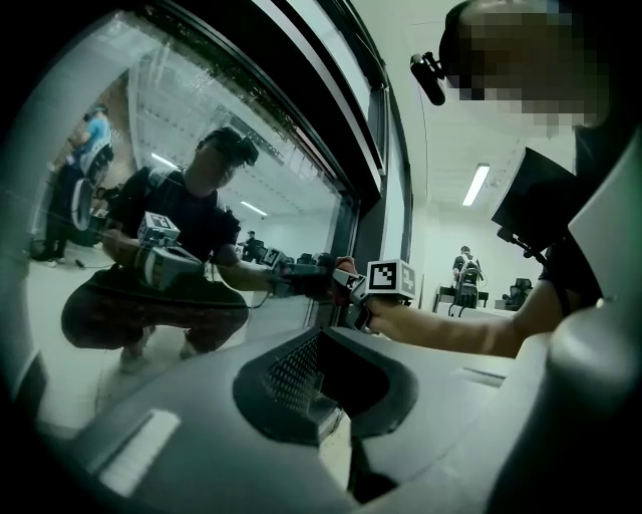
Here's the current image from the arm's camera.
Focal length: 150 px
- Is the gap between the camera and pixel (440,244) smaller than 600 cm?
- Yes.
- How much distance separates the camera from pixel (369,308)? A rough figure will do.
- Approximately 27 cm.
- In this image, is pixel (424,336) over 17 cm away from the camera?
- Yes.
- How far is pixel (344,286) from where the picture was taken? A rough figure will do.
- Approximately 34 cm.
- Estimate, in the real 3D scene, the distance from pixel (424,336) to pixel (376,126). A rough figure will do.
- Approximately 79 cm.
- Who is nearer to the camera, pixel (431,222) or pixel (376,126)?
- Pixel (376,126).
- If I drew a straight line from pixel (431,222) to pixel (344,286), how long would it be? A rough figure will do.
- Approximately 344 cm.
